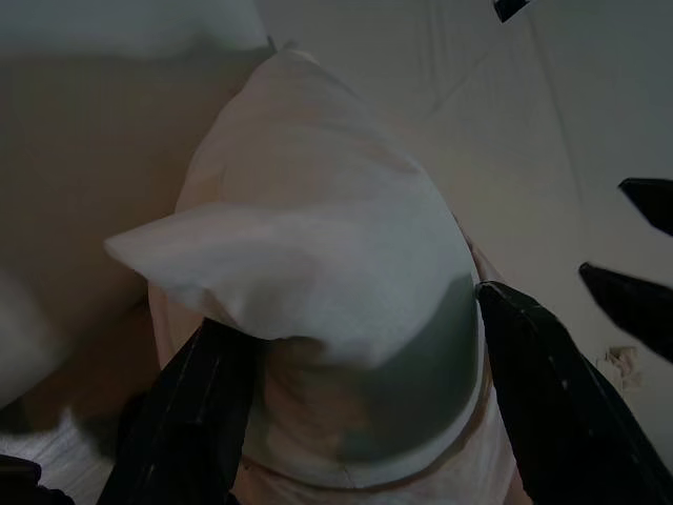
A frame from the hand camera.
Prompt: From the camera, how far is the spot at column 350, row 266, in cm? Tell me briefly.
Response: Maybe 7.6 centimeters.

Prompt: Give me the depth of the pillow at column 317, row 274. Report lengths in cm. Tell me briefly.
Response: Roughly 7.3 centimeters from the viewpoint.

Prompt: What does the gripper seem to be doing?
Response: It seems to be handling a piece of soft, pale fabric.

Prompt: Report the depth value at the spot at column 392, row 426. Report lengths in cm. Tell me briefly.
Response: 9.2 centimeters, roughly.

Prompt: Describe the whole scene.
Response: Black gripper fingers reach in from the lower edge on either side of a pale, rounded bundle of soft fabric with a folded flap. More pale, soft material lies to the left, and a plain light surface stretches across the upper right. The picture is dark, and other dark pointed shapes show at the right edge.

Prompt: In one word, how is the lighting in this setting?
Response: Dim

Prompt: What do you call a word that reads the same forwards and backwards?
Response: A palindrome

